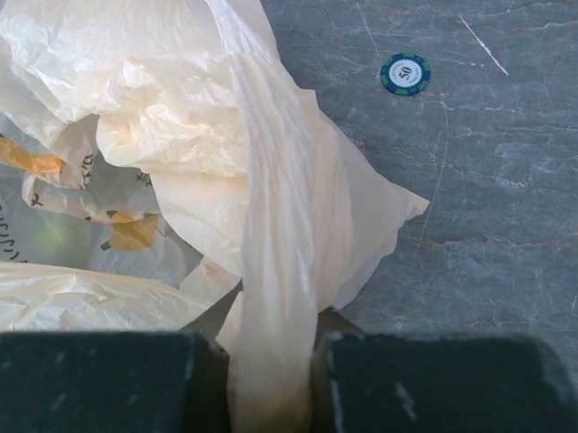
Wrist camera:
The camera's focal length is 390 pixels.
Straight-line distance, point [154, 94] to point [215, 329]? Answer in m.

0.088 metres

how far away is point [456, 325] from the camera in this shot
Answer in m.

0.273 metres

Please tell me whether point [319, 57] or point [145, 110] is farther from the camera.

point [319, 57]

